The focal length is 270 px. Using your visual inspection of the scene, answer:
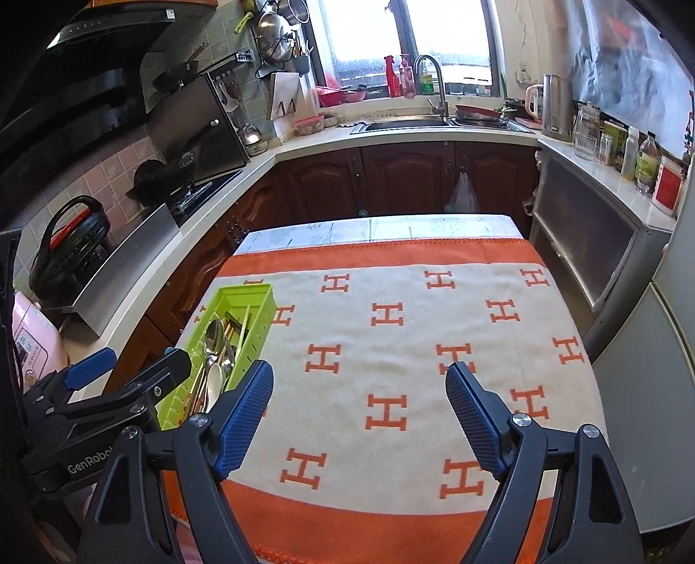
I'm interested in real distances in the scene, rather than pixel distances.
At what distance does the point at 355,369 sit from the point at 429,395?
9.8cm

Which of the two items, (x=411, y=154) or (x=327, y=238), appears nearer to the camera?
(x=327, y=238)

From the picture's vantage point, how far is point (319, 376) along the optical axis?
0.334m

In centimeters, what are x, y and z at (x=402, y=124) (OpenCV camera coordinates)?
(19.4, -79.1, 101.9)

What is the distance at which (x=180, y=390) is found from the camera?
31.3cm

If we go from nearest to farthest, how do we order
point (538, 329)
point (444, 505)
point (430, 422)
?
1. point (444, 505)
2. point (430, 422)
3. point (538, 329)

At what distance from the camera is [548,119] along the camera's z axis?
69.7cm

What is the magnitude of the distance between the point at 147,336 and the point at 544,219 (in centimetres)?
128.7

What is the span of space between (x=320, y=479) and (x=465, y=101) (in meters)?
1.630

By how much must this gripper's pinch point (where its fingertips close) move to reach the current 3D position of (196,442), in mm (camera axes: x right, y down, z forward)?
(-52, 9, -66)

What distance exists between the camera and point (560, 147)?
2.094 feet

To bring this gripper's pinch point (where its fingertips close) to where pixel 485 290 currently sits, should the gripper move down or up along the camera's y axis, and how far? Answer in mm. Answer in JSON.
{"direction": "up", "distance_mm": 49}

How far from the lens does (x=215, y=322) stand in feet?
1.266

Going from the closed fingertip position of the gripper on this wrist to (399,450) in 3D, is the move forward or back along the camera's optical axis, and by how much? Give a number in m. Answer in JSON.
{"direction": "forward", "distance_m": 0.122}

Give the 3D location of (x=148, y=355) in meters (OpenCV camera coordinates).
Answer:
(-0.446, 0.122, 0.426)

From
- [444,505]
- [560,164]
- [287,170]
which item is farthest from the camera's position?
[287,170]

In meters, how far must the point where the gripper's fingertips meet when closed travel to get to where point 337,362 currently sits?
0.223

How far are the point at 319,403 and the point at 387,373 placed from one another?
92 millimetres

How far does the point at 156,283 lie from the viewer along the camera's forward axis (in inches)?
17.34

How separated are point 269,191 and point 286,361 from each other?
2.656ft

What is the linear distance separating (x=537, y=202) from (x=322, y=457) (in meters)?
1.122

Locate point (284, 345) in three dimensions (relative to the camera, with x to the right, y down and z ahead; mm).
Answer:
(-110, 70, 378)

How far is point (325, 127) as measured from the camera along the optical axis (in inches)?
47.30

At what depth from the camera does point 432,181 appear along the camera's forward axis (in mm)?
960

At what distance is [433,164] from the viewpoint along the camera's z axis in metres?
0.911

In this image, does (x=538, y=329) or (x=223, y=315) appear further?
(x=223, y=315)

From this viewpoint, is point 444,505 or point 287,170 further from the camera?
point 287,170
